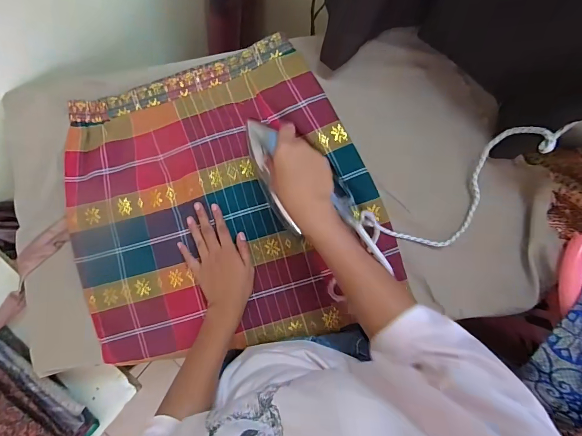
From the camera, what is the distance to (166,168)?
525 mm

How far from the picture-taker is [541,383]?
0.460 m

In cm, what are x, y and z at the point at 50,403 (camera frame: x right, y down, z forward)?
(-40.3, 31.1, 52.6)

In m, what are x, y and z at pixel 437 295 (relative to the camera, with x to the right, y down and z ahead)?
(0.212, 0.113, 0.511)

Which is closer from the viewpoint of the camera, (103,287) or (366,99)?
(103,287)

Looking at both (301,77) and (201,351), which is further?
(301,77)

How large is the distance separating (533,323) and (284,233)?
42.4cm

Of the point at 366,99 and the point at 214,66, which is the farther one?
the point at 366,99

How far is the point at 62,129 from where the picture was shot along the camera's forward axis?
20.26 inches

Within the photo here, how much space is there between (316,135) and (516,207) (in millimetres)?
313

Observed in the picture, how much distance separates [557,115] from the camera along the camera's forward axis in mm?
398

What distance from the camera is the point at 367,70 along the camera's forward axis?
0.571 meters

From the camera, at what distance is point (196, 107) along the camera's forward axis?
52.6cm

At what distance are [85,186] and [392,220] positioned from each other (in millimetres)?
500

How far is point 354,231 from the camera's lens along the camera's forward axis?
1.287 ft

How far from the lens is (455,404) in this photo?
25.3 cm

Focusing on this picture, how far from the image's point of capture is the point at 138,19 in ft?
2.301

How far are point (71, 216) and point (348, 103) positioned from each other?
498 millimetres

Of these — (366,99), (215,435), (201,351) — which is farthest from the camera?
(366,99)

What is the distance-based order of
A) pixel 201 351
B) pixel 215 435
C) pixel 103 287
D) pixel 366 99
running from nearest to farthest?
pixel 215 435 < pixel 201 351 < pixel 103 287 < pixel 366 99

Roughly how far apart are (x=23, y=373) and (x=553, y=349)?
802 mm

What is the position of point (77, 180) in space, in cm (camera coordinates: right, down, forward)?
(-33.8, -6.0, 50.0)

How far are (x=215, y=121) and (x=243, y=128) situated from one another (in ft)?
0.152
